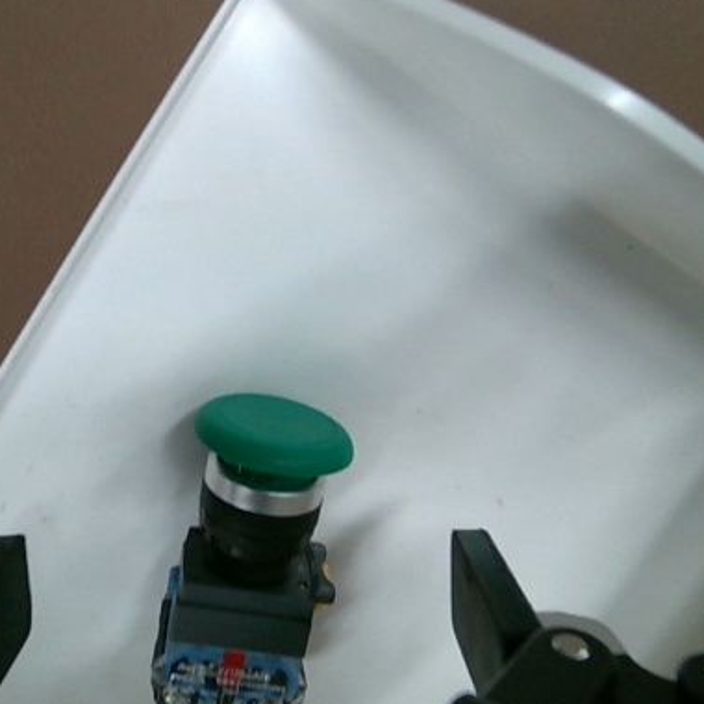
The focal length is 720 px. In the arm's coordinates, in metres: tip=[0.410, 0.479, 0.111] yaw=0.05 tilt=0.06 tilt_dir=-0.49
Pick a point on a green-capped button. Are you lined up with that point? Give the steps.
Green-capped button: pixel (269, 491)
Where the gripper would land: (241, 541)
Offset right in the picture ≈ 0.007 m
Offset up in the picture ≈ 0.012 m
Picture right, in the arm's axes = (cos(yaw), sin(yaw)) = (cos(0.05), sin(0.05)) = (0.999, 0.050)
Picture up, in the arm's axes = (-sin(yaw), cos(yaw)) = (-0.050, 0.999)
Move = offset right × picture right + offset up × picture up = 0.007 × (0.999, 0.050) + 0.012 × (-0.050, 0.999) = (0.006, 0.012) m
New position = tip + move = (0.410, 0.479) + (0.006, 0.012) = (0.416, 0.491) m
Distance to move = √(0.006² + 0.012²) = 0.013 m
Lined up (within 0.02 m)? 0.013 < 0.02, so yes
